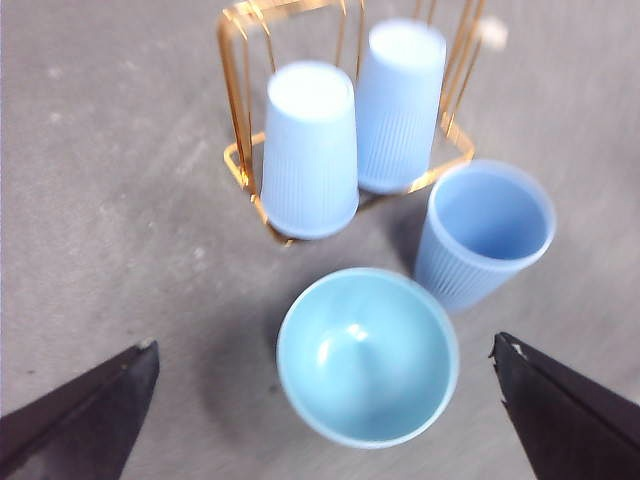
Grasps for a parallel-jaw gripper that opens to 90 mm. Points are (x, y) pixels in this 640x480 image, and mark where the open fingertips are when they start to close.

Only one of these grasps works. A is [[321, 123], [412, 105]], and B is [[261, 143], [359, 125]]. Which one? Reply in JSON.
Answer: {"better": "B", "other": "finger_hits_object"}

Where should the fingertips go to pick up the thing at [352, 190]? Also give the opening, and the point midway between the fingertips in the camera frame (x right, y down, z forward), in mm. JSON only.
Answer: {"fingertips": [[250, 135], [370, 140]], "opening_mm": 83, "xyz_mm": [-12, -71, 315]}

